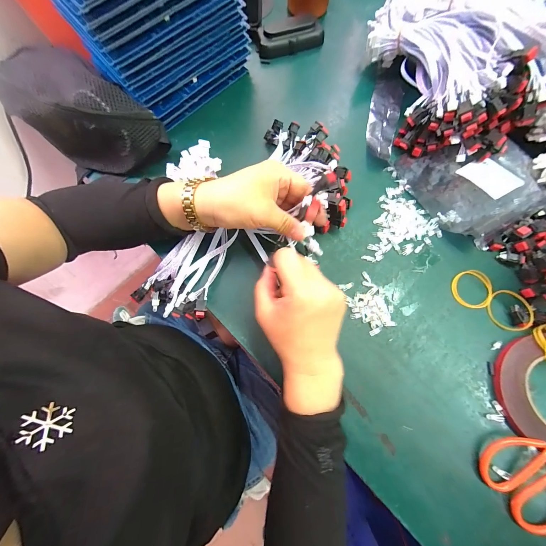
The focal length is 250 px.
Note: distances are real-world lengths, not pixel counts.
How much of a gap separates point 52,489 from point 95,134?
36.2cm

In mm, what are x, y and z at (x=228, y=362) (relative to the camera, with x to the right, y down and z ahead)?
(-72, 146, 398)

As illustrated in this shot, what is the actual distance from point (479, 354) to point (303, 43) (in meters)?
0.52

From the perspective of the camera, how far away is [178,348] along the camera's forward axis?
35.4cm

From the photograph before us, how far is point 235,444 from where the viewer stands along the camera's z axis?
0.33 meters

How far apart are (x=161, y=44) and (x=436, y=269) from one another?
17.69 inches

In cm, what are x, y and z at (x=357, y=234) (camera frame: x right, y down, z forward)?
(11.3, -5.2, 32.6)

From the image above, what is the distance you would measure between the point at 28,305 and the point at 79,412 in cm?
10.0

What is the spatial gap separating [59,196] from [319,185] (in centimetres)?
30.6

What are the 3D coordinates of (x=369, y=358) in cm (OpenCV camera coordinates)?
(11.1, 9.9, 28.4)

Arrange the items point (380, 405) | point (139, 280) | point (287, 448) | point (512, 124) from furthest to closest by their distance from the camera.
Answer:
point (139, 280)
point (512, 124)
point (380, 405)
point (287, 448)

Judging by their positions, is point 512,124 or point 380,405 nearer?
point 380,405

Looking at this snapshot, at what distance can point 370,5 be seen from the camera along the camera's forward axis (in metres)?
0.47

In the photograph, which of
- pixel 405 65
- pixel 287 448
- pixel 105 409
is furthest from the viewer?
pixel 405 65

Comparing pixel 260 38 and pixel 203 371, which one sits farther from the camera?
pixel 260 38

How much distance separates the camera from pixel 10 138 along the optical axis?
1.485 ft

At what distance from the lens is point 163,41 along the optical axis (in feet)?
1.01

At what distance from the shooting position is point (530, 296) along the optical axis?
29.0cm

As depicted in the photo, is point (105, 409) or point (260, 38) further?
point (260, 38)

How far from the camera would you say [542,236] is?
0.957ft

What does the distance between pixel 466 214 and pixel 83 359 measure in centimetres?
44.3

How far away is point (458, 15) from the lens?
30.5 cm

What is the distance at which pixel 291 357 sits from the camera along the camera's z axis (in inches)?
8.79
